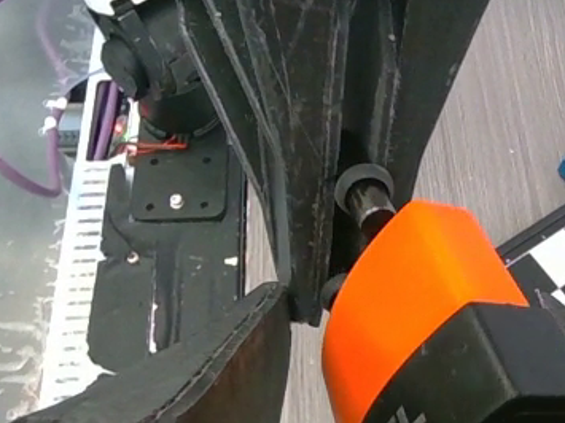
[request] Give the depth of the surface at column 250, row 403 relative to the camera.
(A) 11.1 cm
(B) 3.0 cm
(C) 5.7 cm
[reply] A
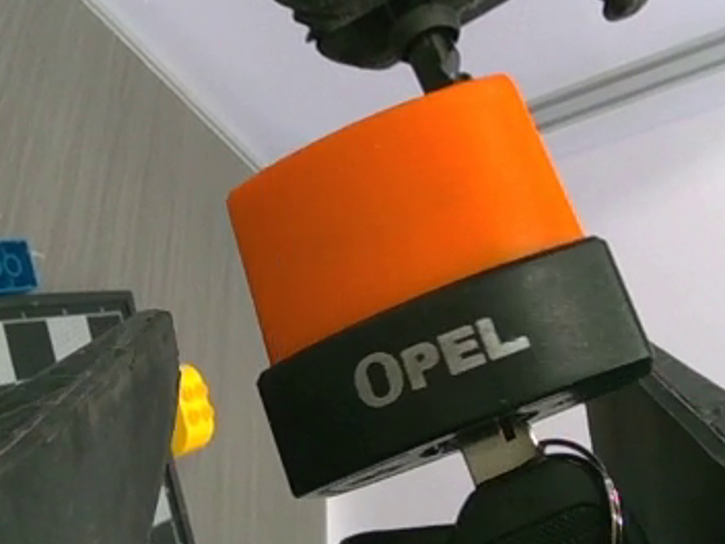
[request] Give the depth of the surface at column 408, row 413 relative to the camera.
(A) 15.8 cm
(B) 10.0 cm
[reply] B
